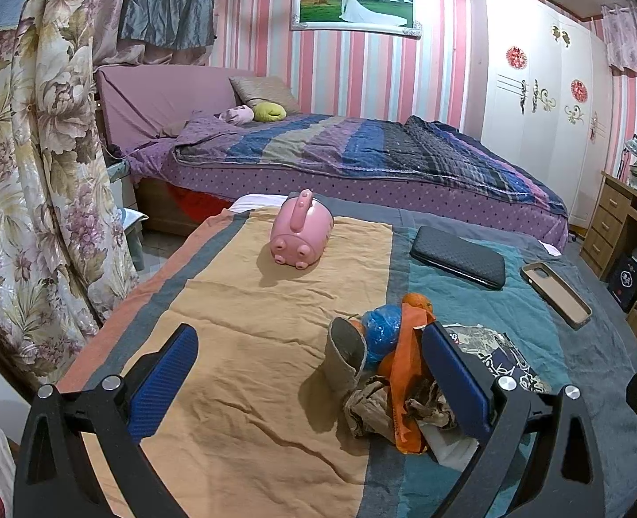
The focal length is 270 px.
1. Say the depth of the spot at x=136, y=356. [inches] No need to be exact. Number only.
8
2. Quick one: depth of the spot at x=172, y=69, in inches? No need to be exact. Number only.
52
3. quick q: the spot at x=411, y=373 farther from cam than the spot at x=169, y=175? True or false?
False.
4. So how far away from us is the spot at x=325, y=382 in this picture, in inches? No need to be exact. Number only.
8
5. The spot at x=375, y=315: less than 17 in from camera? True or false?
True.
6. Give me the depth of the spot at x=485, y=241. [inches] No need to be exact. Number only.
16
7. If you stretched a string from the spot at x=136, y=356 straight to the spot at x=325, y=382, how long would it be, in inches? No need to be exact. Number only.
7
